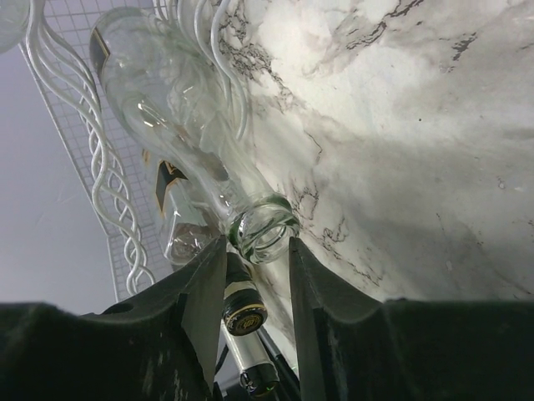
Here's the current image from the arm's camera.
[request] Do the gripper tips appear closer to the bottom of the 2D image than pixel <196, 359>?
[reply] No
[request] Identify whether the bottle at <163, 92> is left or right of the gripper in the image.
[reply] left
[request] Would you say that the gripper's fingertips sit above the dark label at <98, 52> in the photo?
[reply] No
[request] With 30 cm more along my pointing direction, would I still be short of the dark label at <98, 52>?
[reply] No
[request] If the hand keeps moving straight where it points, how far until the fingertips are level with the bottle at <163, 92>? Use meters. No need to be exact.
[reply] 0.11
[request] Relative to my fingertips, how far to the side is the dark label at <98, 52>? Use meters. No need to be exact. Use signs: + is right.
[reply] -0.12
